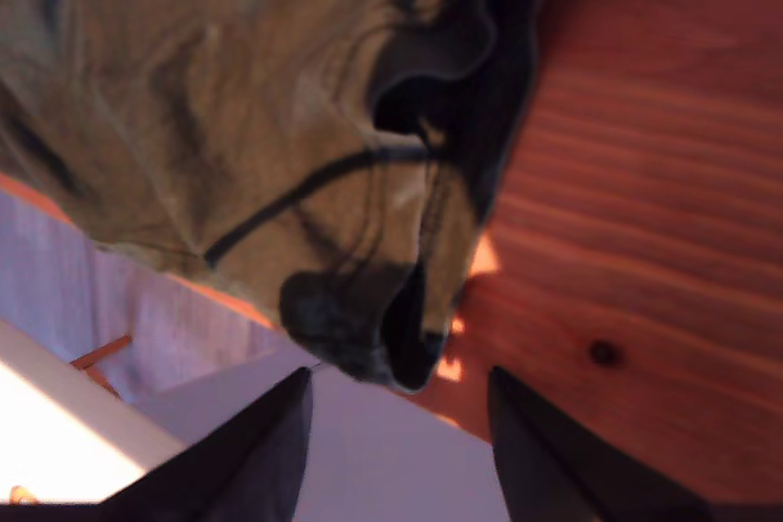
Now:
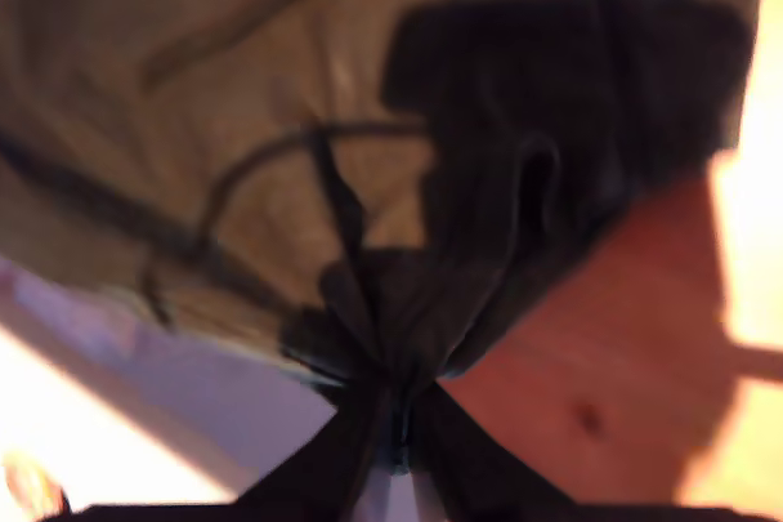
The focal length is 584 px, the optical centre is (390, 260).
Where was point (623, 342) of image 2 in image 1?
[617, 203]
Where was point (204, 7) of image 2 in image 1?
out of view
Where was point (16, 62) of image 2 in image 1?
out of view
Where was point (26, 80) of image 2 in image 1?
out of view
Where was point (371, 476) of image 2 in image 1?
on the gripper
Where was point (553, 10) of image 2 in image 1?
out of view
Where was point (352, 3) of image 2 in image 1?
out of view
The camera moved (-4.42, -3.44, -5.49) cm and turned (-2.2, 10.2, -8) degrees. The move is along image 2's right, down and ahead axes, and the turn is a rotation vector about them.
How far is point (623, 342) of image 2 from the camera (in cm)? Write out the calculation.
In image 1: (617, 203)
Lens distortion: small
Corrected for the turn = (617, 203) rotated by (2.2, -10.2, 8) degrees = (512, 207)
Disparity in y = 207 - 342 = -135 px
Pixels from centre = 207 - 260 = -53 px
Depth = (focal length · move down - pixels from centre · move ahead) / disparity = (584 · (-3.44) - (-53) · (-5.49)) / (-135) = (-2008.96 - 290.97) / (-135) = -2299.93 / (-135) = 17.0 cm
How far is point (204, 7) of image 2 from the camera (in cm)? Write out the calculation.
In image 1: out of view, so can't triangulate
Estimated depth ≈ 19.8 cm
